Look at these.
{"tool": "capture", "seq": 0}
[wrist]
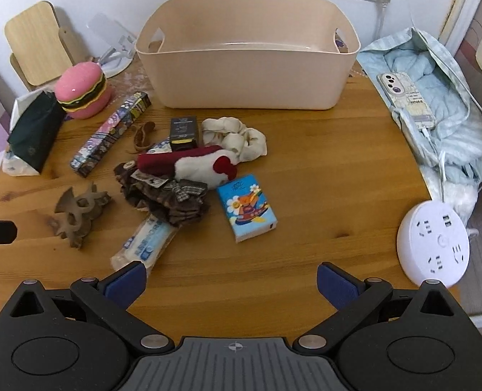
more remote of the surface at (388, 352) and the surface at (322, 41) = The surface at (322, 41)
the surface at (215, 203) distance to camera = 26.3 cm
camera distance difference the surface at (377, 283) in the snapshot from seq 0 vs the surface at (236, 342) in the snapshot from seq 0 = 2.5 cm
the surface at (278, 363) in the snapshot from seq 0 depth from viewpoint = 4.6 cm
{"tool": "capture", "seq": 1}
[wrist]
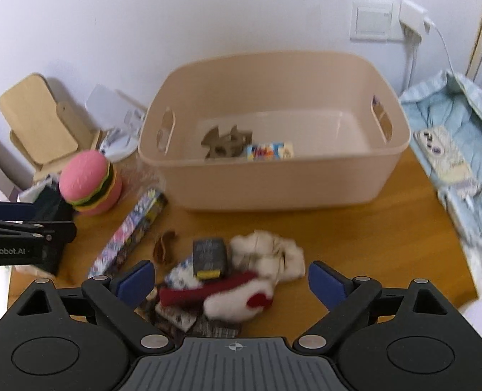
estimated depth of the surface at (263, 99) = 35.3 cm
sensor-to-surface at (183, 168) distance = 21.1 cm
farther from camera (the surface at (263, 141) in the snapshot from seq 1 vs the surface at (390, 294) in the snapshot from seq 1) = The surface at (263, 141) in the snapshot from seq 1
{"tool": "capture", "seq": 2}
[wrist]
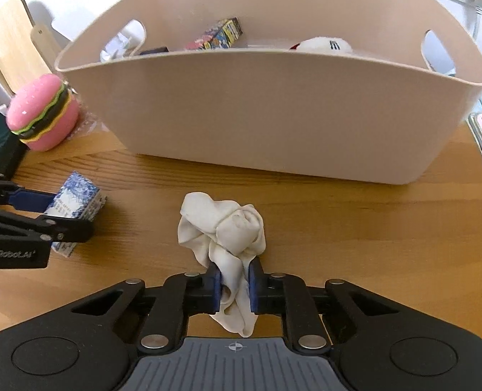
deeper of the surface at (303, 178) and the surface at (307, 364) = The surface at (303, 178)
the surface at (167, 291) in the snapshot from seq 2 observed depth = 7.9 cm
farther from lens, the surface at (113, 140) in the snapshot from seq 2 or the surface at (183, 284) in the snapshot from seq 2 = The surface at (113, 140) in the snapshot from seq 2
